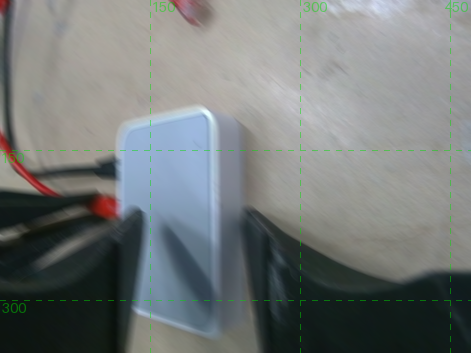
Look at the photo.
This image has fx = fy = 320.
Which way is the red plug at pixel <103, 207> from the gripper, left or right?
Left.
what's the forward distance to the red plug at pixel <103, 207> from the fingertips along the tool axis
4.6 cm.
